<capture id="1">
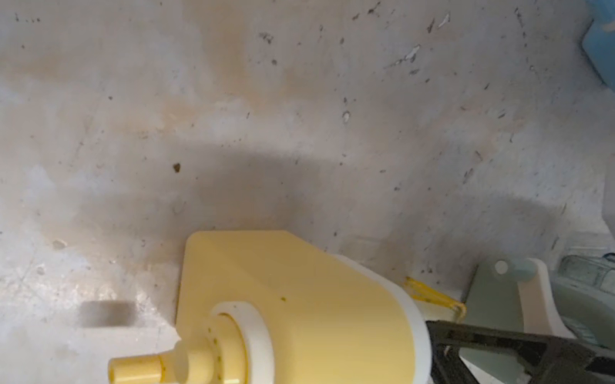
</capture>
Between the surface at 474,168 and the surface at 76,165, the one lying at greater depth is the surface at 474,168.
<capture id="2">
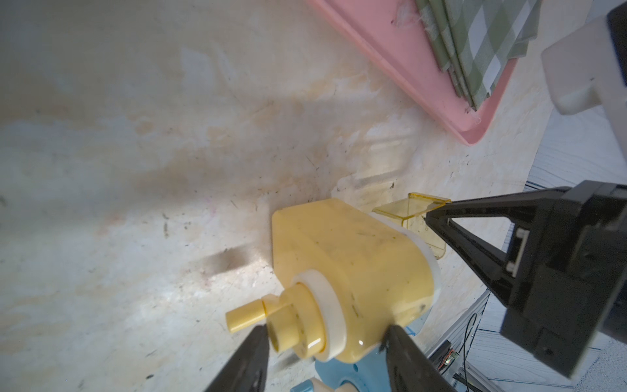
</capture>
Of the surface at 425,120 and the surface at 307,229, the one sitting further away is the surface at 425,120.
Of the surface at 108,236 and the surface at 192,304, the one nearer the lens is the surface at 108,236.
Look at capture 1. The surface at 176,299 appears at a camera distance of 21.8 centimetres.
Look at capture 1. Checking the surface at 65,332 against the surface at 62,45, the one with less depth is the surface at 62,45.
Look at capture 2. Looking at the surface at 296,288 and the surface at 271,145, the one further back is the surface at 271,145.
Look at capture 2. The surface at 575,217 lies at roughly 9.0 centimetres from the camera.
